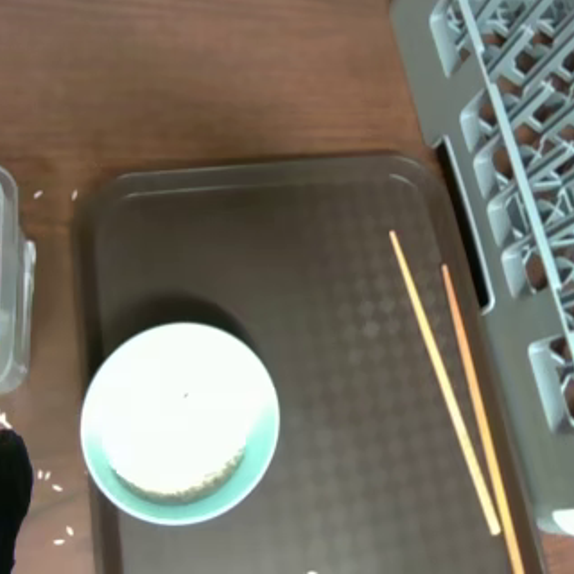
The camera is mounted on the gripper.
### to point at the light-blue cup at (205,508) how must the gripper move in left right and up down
Needs 0.061 m left and 0.222 m down to point at the light-blue cup at (205,508).

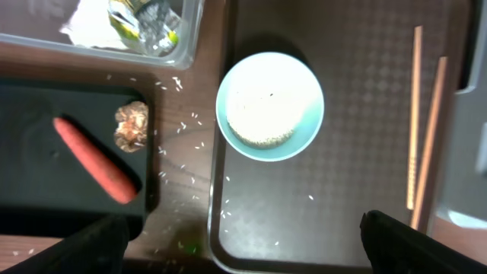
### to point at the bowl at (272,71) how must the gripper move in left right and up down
Needs 0.032 m right and 0.015 m up to point at the bowl.

